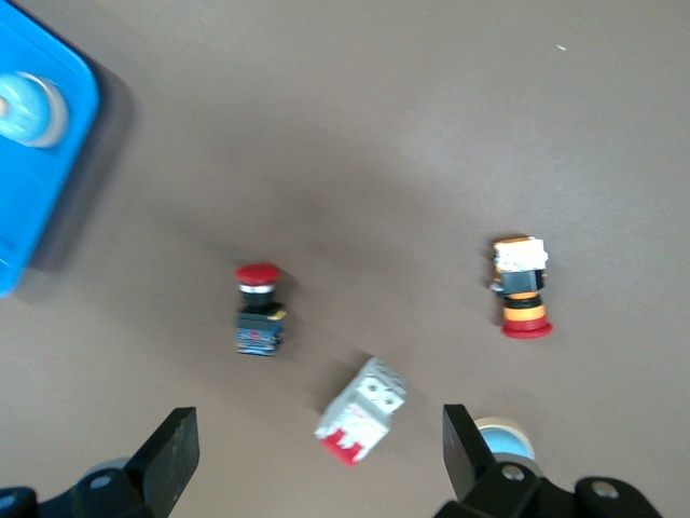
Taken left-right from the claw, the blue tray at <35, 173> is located 299 millimeters to the left.
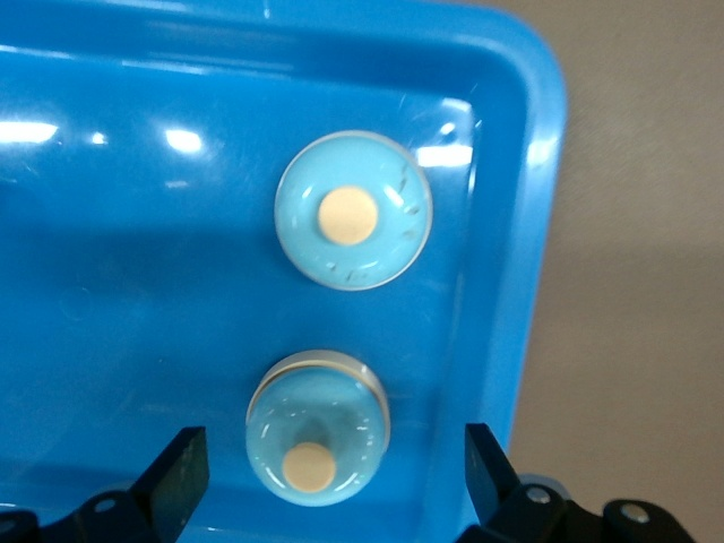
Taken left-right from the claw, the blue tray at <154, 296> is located 84 millimeters to the left.
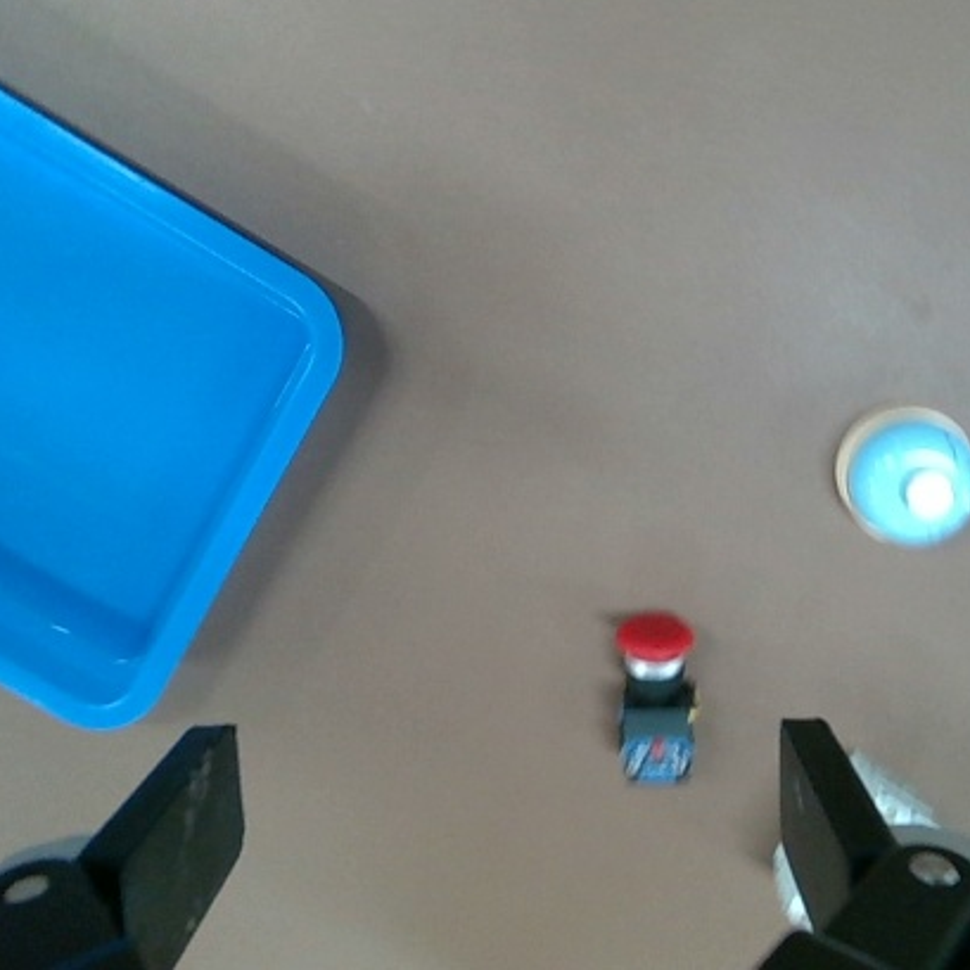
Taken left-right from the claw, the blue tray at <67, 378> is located 240 millimeters to the left.
